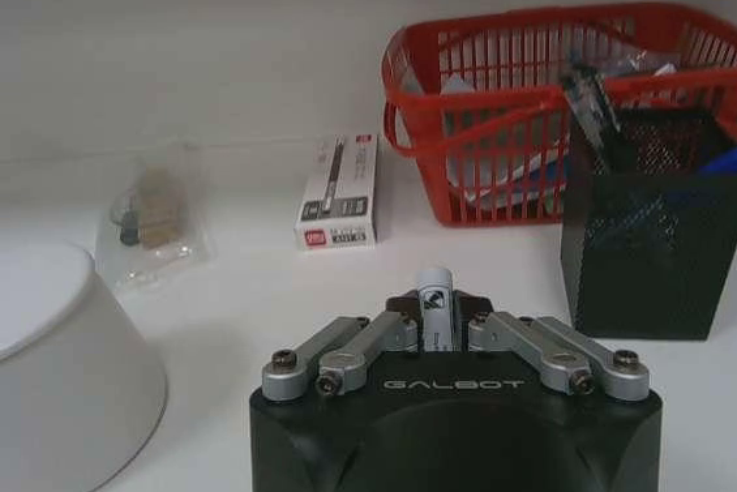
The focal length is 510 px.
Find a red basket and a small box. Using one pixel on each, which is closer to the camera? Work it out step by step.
Red basket: at (488, 148), depth ≈ 33.2 cm
Small box: at (334, 218), depth ≈ 37.2 cm
Compare the depths: 33.2 < 37.2
Answer: red basket
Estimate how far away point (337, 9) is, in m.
0.457
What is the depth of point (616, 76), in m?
0.441
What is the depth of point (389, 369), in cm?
13.2
